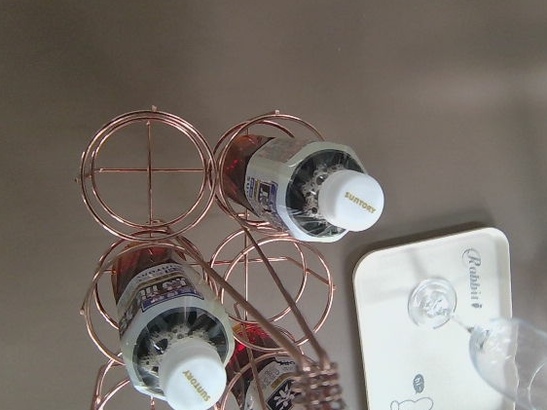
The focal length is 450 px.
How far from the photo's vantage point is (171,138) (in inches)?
19.55

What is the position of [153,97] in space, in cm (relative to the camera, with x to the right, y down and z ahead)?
(-12.7, -11.4, 48.3)

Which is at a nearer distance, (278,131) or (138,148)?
(138,148)

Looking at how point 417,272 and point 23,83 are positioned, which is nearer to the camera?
point 23,83

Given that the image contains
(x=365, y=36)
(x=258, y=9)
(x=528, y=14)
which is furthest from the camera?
(x=528, y=14)

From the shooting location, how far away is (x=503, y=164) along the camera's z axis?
1.996ft

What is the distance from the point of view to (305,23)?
506mm

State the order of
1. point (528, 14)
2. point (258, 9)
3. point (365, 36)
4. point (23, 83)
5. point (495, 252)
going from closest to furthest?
point (23, 83) < point (258, 9) < point (365, 36) < point (528, 14) < point (495, 252)

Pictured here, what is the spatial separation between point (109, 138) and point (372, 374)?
456 millimetres

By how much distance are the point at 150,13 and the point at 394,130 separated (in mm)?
310

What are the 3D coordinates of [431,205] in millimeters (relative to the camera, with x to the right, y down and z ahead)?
(210, 1, 595)

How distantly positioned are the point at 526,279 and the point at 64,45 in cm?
67.1

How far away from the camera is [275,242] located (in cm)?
55.2

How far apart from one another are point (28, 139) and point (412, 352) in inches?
21.37

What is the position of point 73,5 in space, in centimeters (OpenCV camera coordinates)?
(-19.6, -19.6, 44.8)

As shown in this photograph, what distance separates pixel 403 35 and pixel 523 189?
0.28 meters

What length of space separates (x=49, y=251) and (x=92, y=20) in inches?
9.57

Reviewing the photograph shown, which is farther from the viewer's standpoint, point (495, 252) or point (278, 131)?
point (495, 252)

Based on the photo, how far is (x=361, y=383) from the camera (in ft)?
2.05

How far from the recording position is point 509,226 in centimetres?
63.2

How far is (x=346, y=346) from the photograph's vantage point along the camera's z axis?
1.987ft

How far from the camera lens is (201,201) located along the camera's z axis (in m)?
0.52

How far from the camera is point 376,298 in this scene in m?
0.60
